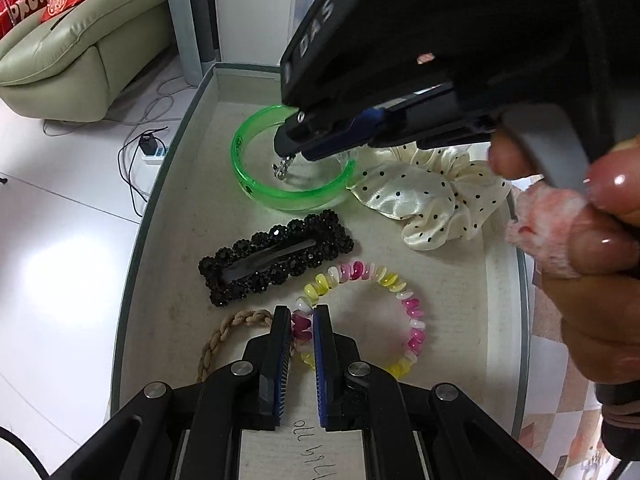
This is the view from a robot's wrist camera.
Which would be the incorrect pick if the instruction was 'take the one on the right in this view', the black hair clip at (278, 253) or the cream scrunchie at (446, 194)? the black hair clip
Which side of the cream scrunchie at (446, 194), left or right as the camera sees it, would you poke so that it slides farther from the black hair clip at (278, 253)? left
